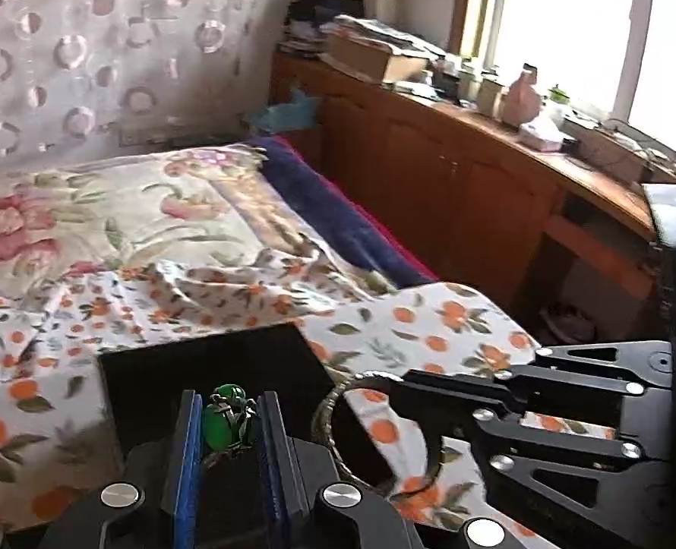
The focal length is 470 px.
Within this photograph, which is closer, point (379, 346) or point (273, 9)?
point (379, 346)

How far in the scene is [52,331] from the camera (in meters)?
0.62

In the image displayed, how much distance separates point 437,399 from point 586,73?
71.53 inches

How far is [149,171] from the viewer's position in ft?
3.85

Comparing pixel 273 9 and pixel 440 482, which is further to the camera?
pixel 273 9

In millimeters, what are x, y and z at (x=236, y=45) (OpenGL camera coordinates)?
(-420, 1065, -1942)

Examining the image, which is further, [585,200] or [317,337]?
[585,200]

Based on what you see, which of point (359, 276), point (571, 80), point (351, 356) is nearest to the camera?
point (351, 356)

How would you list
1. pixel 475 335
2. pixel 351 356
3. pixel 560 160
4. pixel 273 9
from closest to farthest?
pixel 351 356, pixel 475 335, pixel 560 160, pixel 273 9

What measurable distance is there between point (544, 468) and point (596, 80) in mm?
1826

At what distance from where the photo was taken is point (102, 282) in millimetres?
762

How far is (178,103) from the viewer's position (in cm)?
192.5

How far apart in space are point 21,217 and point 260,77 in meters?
1.52

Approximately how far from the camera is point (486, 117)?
5.264 ft

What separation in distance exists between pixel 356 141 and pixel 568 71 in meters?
0.94

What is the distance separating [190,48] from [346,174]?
0.89 meters

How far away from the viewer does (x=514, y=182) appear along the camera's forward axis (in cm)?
133.8

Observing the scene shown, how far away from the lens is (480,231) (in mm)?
1480

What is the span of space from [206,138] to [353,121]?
71.5 centimetres

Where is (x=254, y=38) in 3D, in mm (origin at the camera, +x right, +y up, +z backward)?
(-341, 1118, -1985)

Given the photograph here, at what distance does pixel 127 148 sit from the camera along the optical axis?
6.277 ft

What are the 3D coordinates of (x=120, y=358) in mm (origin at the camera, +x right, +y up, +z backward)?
(-122, -48, -240)

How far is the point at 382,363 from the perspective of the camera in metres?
0.37
